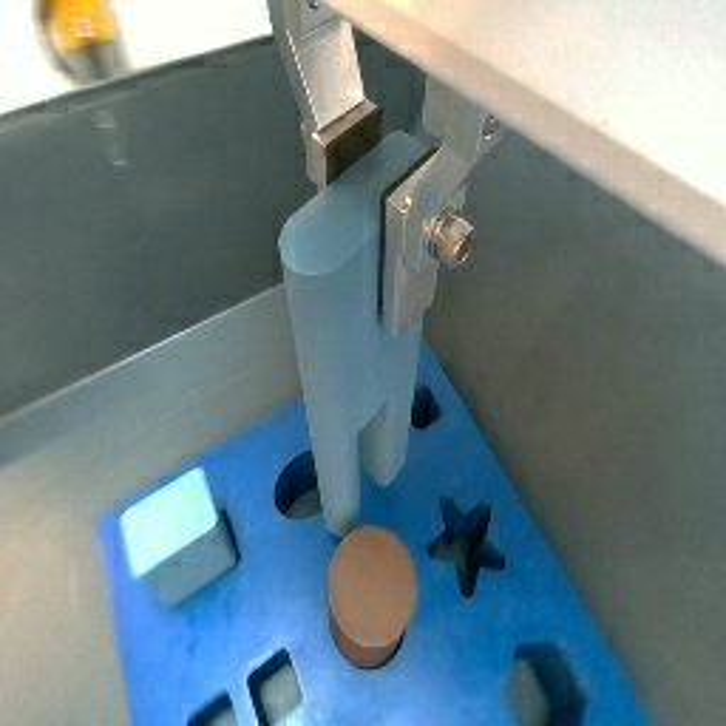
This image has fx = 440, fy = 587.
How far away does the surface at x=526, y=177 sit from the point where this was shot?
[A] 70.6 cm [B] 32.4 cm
B

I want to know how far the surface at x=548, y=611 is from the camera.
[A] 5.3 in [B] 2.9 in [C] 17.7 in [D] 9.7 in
D

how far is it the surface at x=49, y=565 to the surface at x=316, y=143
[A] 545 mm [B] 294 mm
B

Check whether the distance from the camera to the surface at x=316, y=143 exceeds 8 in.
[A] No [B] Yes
A

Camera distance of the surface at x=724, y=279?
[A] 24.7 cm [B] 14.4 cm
A

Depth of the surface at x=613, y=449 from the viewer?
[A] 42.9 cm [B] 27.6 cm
B

